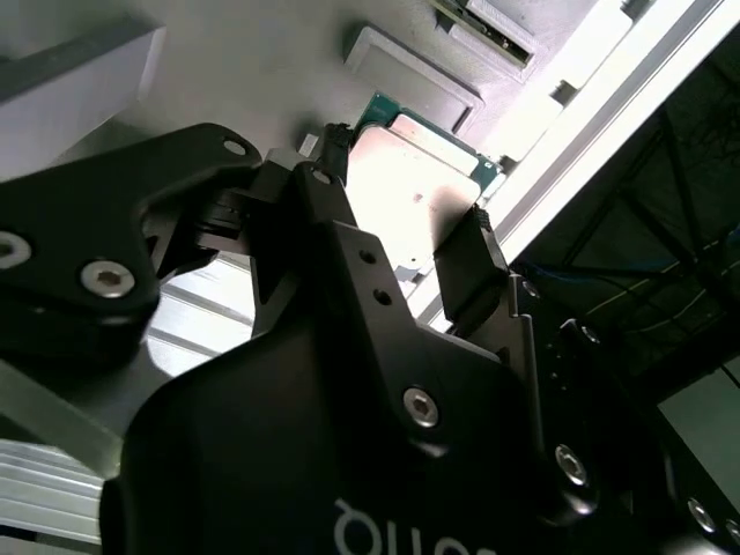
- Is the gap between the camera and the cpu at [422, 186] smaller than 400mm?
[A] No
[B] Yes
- B
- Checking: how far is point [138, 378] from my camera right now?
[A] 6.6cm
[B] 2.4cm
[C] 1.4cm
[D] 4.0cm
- A
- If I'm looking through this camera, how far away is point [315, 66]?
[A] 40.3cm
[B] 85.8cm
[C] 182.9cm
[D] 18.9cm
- D
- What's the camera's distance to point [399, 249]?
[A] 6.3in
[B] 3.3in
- A
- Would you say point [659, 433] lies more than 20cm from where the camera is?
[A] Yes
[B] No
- B
